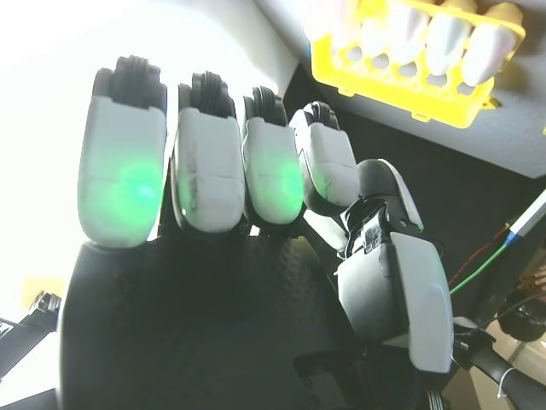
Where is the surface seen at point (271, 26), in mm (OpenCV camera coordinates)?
(-7, -355, 506)

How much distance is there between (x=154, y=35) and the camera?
0.364 meters

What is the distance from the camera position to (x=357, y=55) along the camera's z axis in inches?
16.21

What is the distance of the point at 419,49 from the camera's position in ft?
1.042

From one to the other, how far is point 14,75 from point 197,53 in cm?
23.7

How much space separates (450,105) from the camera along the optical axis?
39.4cm

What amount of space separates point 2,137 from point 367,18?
1.452ft

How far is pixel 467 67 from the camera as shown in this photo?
29.5 cm

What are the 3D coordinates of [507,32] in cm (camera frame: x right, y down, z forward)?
(22.6, -17.6, 24.9)

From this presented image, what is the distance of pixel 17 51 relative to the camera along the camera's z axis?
0.881 ft

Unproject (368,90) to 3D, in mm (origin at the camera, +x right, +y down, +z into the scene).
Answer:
(155, -203, 444)

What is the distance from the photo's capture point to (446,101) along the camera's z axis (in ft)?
1.284

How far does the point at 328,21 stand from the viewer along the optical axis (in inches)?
13.26

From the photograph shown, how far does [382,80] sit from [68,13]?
1.409 feet

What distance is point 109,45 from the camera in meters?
0.330

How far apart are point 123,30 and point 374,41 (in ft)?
1.055

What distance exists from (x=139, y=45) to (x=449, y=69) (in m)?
0.403
